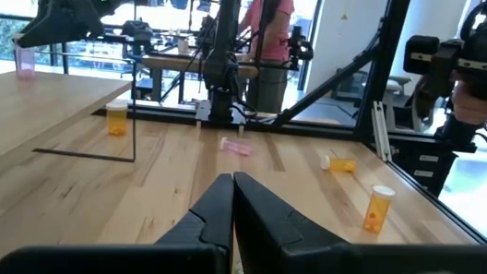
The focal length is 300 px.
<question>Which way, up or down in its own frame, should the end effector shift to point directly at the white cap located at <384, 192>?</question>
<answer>Down.</answer>
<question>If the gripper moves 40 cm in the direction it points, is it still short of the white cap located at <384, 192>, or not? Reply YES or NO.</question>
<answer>NO.</answer>
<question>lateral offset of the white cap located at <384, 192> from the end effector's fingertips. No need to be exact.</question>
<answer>22 cm to the right.</answer>
